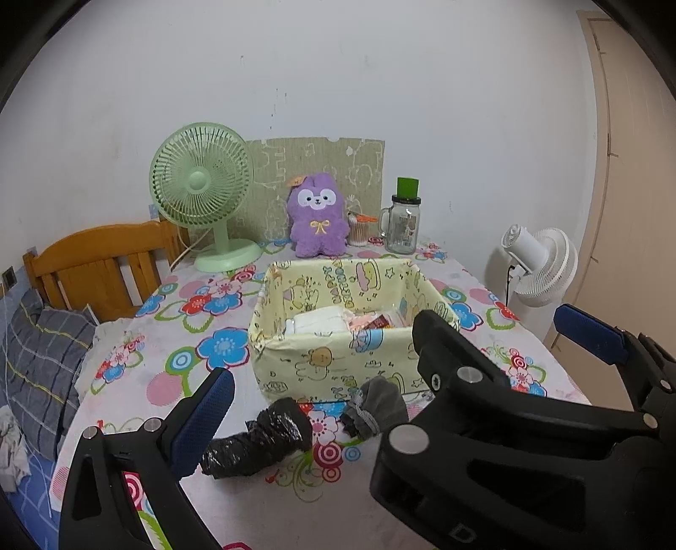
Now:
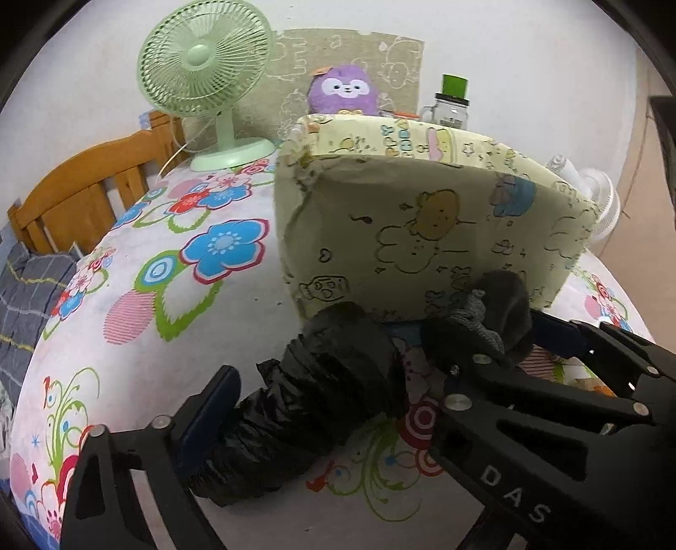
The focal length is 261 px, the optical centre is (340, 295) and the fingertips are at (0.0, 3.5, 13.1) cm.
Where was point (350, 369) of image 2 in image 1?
[286, 429]
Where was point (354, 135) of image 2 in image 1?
[305, 275]
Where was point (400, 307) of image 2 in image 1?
[319, 395]
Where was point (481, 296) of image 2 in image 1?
[360, 393]
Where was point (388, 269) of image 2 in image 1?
[305, 379]
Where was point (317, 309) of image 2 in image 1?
[274, 397]
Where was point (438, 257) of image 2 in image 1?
[330, 373]
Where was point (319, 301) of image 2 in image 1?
[274, 392]
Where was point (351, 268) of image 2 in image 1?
[286, 379]
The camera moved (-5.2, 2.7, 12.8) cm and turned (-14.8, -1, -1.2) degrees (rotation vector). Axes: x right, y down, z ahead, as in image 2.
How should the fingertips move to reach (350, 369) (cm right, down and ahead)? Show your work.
In image 1: (286, 429)
Lens distortion: too large to triangulate
Estimated depth ≈ 9.5 cm
Right of the camera = (x - centre x) × depth / focal length = (350 - 340) × 9.5 / 261 = 0.4 cm
Down from the camera = (y - centre y) × depth / focal length = (369 - 295) × 9.5 / 261 = 2.7 cm
Offset = (right, down, depth) - fingertips = (0.4, 2.7, 9.5) - (0.0, 3.5, 13.1) = (0.4, -0.8, -3.6) cm
Between the fingers? maybe
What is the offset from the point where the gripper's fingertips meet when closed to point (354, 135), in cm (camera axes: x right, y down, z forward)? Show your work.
In image 1: (305, 275)
Lens distortion: too large to triangulate
Estimated depth ≈ 19.7 cm
Right of the camera ≈ 1.2 cm
Down from the camera ≈ -14.1 cm
Offset = (right, down, depth) - fingertips = (1.2, -14.1, 19.7) - (0.0, 3.5, 13.1) = (1.2, -17.6, 6.6) cm
Between the fingers? no
